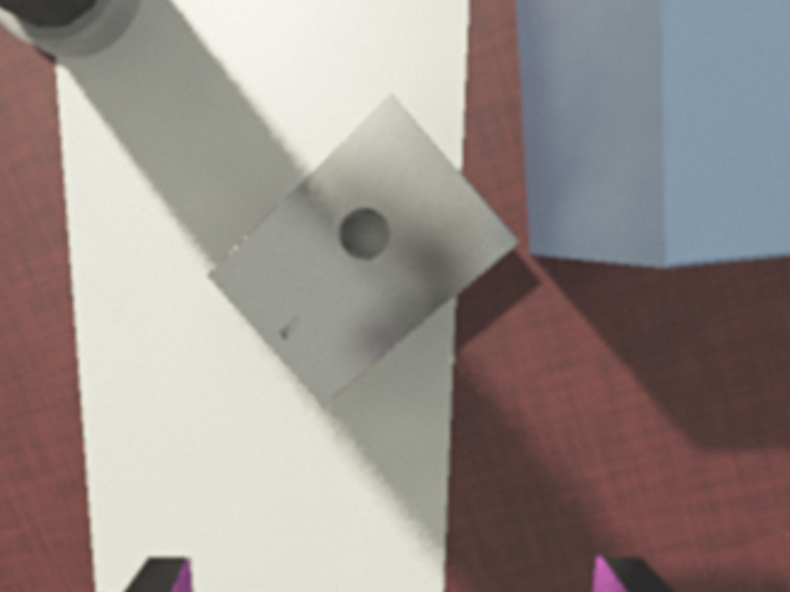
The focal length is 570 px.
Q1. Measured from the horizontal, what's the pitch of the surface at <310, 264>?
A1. 0 degrees

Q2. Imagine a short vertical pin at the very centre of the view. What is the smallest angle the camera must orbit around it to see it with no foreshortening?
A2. 83 degrees

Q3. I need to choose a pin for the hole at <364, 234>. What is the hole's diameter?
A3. 2.5 cm

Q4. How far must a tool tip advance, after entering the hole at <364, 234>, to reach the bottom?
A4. 3.8 cm

